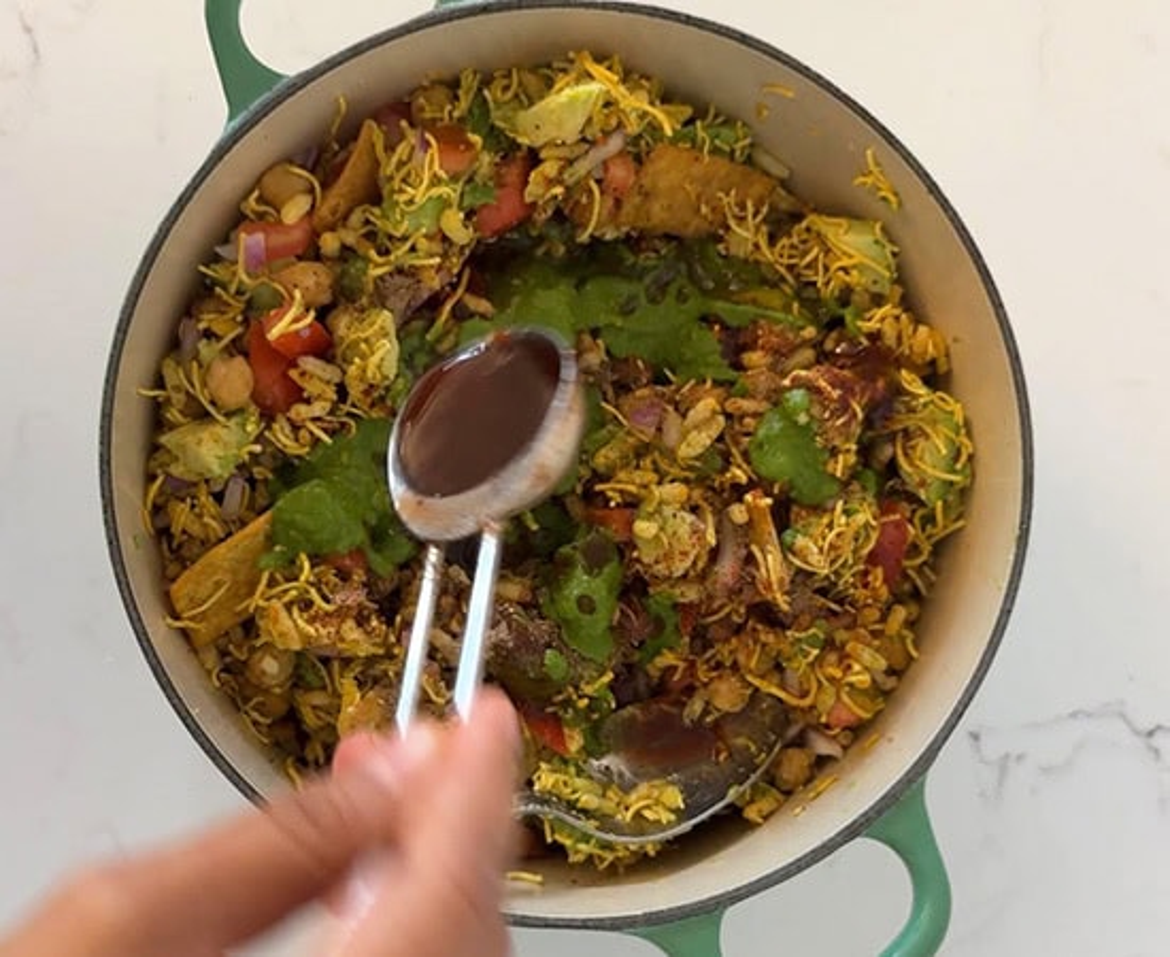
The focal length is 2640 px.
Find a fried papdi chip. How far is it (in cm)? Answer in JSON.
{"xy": [222, 583], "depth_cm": 68.2}
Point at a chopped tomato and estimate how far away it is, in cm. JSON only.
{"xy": [269, 373], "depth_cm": 68.9}
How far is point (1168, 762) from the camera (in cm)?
72.9
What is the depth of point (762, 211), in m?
0.713
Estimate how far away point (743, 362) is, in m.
0.708
